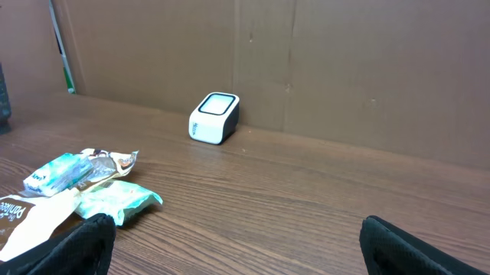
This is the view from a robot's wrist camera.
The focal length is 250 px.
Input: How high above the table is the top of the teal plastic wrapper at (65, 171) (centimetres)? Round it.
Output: 6
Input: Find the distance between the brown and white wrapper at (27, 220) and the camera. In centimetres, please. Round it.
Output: 30
